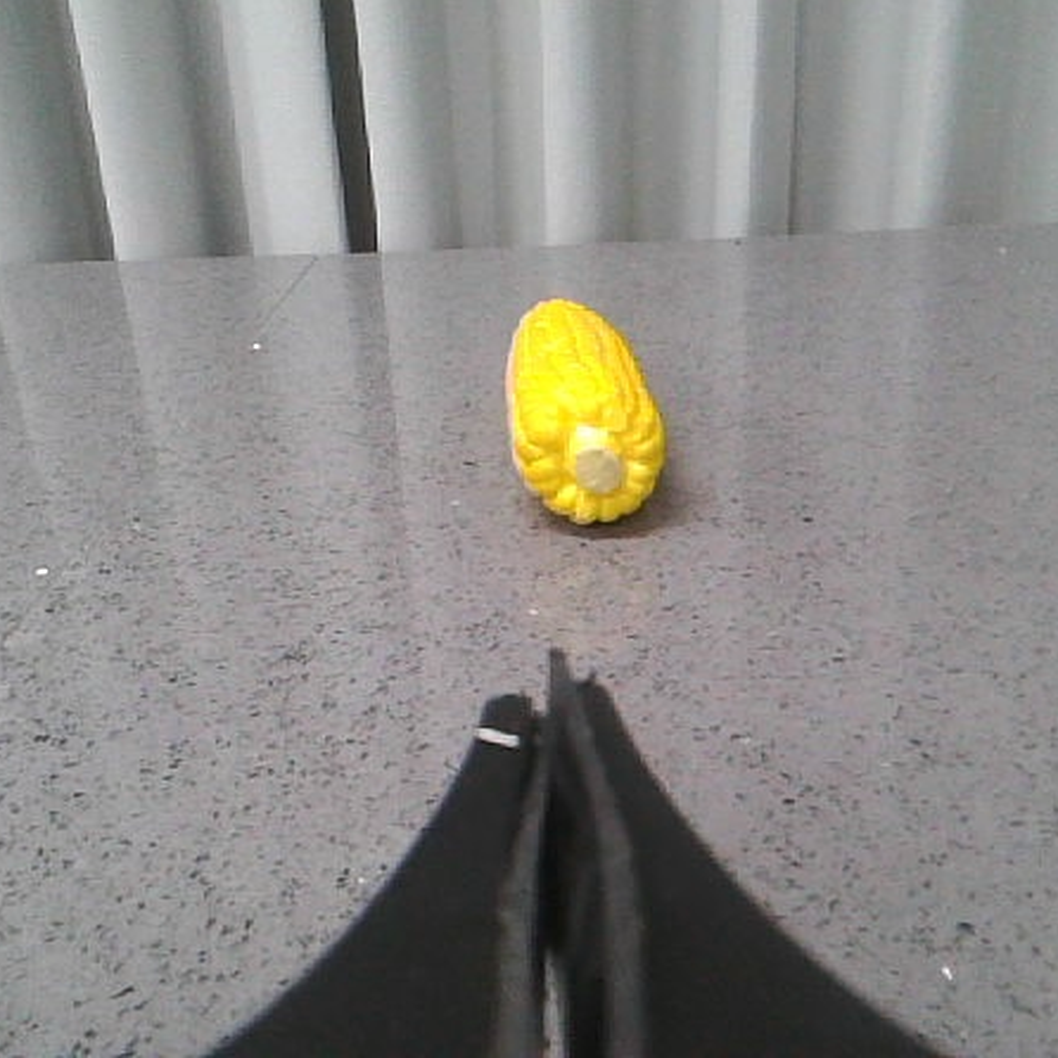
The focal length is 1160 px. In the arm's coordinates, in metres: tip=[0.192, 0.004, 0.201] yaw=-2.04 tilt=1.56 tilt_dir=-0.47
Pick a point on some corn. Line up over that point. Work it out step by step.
Corn: at (584, 411)
Where the gripper would land: below the picture
Error right in the picture ≈ 0.009 m
Error up in the picture ≈ 0.243 m
Picture right, in the arm's axes = (cos(yaw), sin(yaw)) = (cos(-2.04), sin(-2.04)) = (-0.452, -0.892)
Picture up, in the arm's axes = (-sin(yaw), cos(yaw)) = (0.892, -0.452)
Move = error right × picture right + error up × picture up = 0.009 × (-0.452, -0.892) + 0.243 × (0.892, -0.452) = (0.213, -0.118) m
Target = tip + move = (0.192, 0.004) + (0.213, -0.118) = (0.405, -0.114) m
Distance to move = √(0.213² + (-0.118)²) = 0.244 m
Already lined up (within 0.02 m)? 0.244 ≥ 0.02, so no
